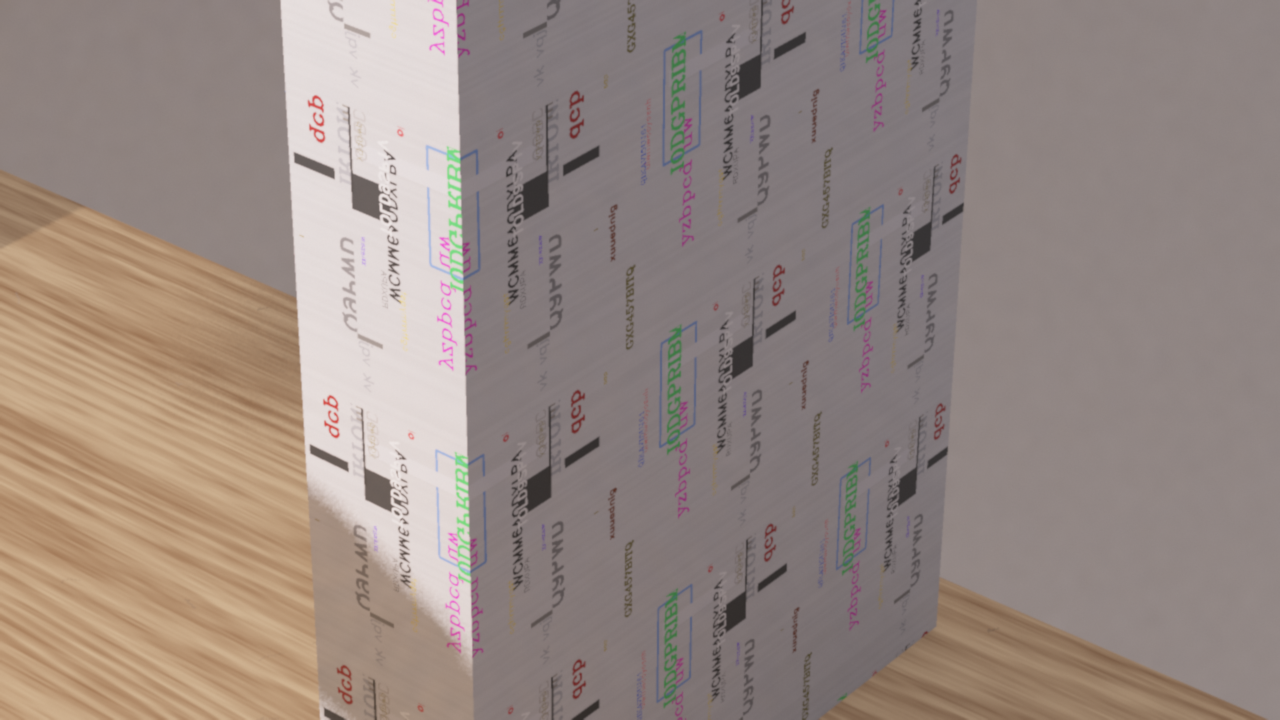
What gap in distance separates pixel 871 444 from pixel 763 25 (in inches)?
6.27

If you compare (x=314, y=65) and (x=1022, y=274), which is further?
(x=1022, y=274)

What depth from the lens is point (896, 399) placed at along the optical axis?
91.8 centimetres

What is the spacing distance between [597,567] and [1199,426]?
1.55 m

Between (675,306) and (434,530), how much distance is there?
0.08 metres

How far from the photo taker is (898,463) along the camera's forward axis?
3.056 ft

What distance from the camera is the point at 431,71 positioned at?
0.72m

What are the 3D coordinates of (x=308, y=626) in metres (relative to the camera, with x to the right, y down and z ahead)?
(-0.100, 0.080, 0.984)

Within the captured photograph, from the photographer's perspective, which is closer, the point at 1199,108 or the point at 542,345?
the point at 542,345

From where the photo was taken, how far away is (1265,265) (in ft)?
8.28

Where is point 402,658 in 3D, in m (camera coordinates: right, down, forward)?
(-0.059, 0.074, 0.812)

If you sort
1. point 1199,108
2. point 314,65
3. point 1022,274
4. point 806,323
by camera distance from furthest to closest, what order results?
1. point 1199,108
2. point 1022,274
3. point 806,323
4. point 314,65

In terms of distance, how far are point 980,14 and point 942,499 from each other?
1.99 meters

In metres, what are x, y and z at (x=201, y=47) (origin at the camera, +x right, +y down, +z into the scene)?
(-0.381, -0.271, 2.844)

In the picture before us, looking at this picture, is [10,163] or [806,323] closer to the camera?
[806,323]

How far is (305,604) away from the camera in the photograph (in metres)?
0.99

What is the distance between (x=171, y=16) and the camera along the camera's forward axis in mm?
2897

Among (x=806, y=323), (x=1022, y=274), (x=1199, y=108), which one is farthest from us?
(x=1199, y=108)

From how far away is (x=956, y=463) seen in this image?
228.1 centimetres

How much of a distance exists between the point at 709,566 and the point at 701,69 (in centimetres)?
14.9

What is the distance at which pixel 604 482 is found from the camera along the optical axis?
0.81 metres

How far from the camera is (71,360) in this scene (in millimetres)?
1116

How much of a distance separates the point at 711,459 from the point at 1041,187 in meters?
1.81
